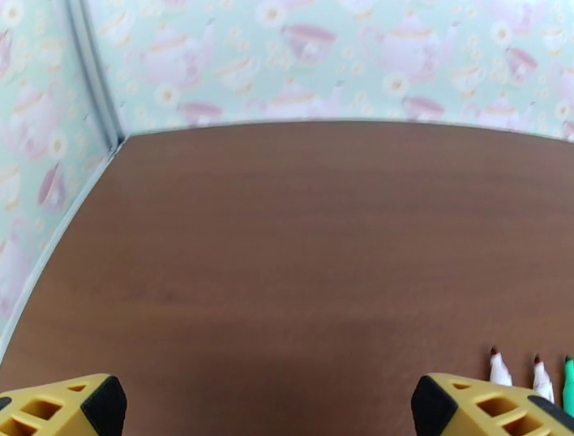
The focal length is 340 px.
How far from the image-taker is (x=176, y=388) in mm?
185

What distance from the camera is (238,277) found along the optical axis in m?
0.249

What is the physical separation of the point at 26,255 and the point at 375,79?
482mm

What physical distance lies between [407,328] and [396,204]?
125 mm

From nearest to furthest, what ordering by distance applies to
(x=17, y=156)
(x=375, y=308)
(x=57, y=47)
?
(x=375, y=308) < (x=17, y=156) < (x=57, y=47)

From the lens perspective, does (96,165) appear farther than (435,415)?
Yes

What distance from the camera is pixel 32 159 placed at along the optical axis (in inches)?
12.30

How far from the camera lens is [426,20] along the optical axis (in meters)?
0.350

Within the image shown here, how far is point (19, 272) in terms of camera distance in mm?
281

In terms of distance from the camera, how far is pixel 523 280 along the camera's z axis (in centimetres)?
22.2

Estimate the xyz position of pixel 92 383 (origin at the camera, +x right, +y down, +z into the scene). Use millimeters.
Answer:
(-54, 46, 74)

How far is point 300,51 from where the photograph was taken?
39.5cm

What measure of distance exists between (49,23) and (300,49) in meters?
0.339

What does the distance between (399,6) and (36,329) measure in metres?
0.515

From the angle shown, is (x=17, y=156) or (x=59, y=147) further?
(x=59, y=147)

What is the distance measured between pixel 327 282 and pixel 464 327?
0.105 meters

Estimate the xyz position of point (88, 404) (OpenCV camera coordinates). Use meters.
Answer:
(-0.049, 0.046, 0.063)

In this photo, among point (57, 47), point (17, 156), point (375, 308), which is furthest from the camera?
point (57, 47)

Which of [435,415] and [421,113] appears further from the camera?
[421,113]

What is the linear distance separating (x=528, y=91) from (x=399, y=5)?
0.798ft

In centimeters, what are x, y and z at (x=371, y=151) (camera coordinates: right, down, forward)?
(9.3, -7.4, 36.5)

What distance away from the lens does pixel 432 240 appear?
0.263m

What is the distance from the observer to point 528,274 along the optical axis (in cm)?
22.5
